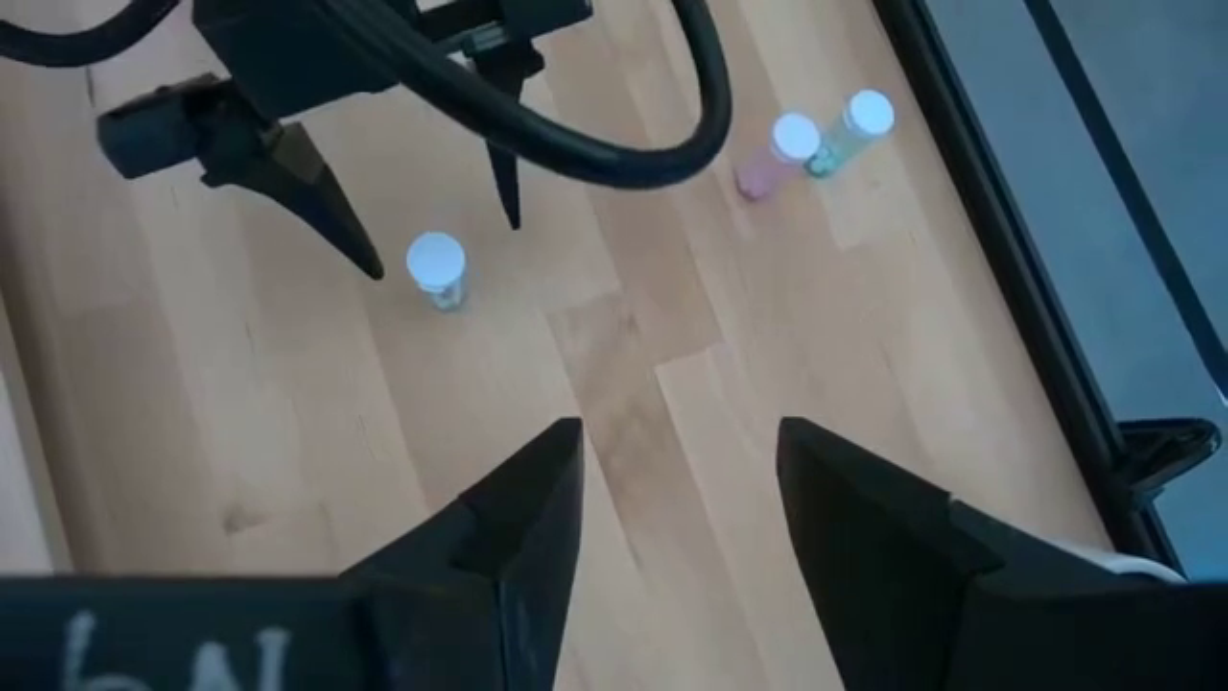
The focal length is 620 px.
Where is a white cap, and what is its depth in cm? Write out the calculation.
Pixel: (436, 252)
Edge pixels: (415, 240), (456, 281)
Size in the image = sqrt((456 - 415)^2 + (281 - 240)^2) = 58 px
Physical size: about 2.7 cm
Depth = focal length * physical size / size in the image = 620 * 2.7 / 58 = 28.9 cm
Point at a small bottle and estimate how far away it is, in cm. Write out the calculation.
Pixel: (774, 164)
Edge pixels: (746, 197), (813, 120)
Size in the image = sqrt((813 - 746)^2 + (197 - 120)^2) = 102 px
Physical size: about 6.0 cm
Depth = focal length * physical size / size in the image = 620 * 6.0 / 102 = 36.5 cm
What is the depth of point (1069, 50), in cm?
159.3
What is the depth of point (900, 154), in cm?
41.6
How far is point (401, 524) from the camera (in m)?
0.318
